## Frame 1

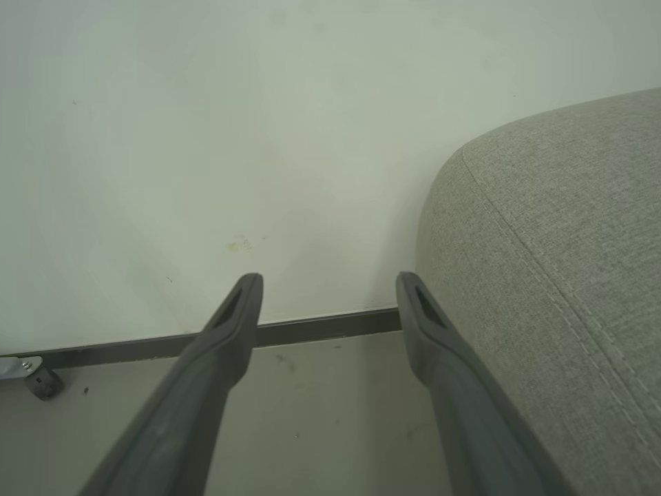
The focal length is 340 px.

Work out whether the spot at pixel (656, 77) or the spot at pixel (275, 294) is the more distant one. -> the spot at pixel (275, 294)
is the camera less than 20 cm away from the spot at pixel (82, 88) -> no
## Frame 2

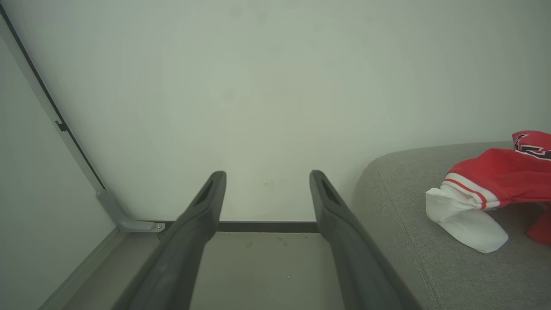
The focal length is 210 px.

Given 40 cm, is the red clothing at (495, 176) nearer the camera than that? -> yes
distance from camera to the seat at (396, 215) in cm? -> around 30.9 cm
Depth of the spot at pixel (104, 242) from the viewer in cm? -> around 72.3 cm
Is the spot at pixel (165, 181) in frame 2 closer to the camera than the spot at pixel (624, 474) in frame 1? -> no
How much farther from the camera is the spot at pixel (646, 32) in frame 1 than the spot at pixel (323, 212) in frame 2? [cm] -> 18.1 cm
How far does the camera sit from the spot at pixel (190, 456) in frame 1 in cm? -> around 6.3 cm
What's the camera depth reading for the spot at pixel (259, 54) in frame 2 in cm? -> around 45.5 cm
